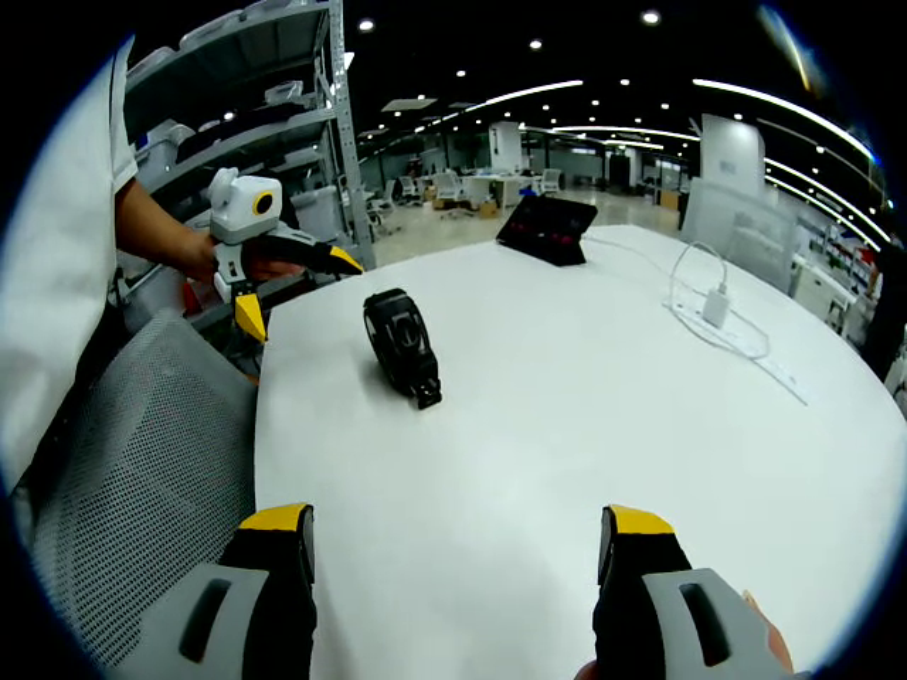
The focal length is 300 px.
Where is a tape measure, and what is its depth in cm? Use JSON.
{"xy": [404, 342], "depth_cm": 25.6}
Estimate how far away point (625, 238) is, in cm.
67.3
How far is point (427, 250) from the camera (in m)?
2.65
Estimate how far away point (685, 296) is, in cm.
40.9
